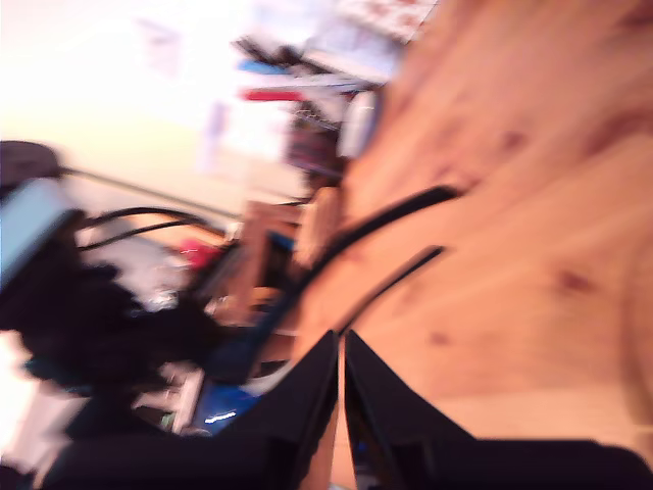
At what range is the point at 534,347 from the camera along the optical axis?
0.30 metres

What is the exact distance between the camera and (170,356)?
0.756 feet

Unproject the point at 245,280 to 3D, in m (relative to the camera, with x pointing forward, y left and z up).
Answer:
(1.039, 0.198, -0.074)

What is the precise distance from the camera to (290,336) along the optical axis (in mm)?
1018

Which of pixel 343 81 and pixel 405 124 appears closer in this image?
pixel 405 124

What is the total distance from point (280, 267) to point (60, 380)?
1.02m

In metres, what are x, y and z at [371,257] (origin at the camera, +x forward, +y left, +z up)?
(0.659, -0.055, -0.015)

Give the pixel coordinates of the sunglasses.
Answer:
(398, 210)

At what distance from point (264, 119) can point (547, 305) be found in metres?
1.10

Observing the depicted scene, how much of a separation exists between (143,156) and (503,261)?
1799mm

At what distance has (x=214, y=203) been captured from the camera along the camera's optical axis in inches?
82.62

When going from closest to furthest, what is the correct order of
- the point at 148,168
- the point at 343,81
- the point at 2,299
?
the point at 2,299, the point at 343,81, the point at 148,168

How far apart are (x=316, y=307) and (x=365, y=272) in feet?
0.79

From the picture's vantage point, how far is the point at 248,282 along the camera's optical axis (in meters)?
1.04

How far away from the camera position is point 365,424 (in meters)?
0.09

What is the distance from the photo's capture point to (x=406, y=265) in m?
0.54

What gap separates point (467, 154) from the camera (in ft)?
1.52

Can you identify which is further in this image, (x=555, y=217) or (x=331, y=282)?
(x=331, y=282)
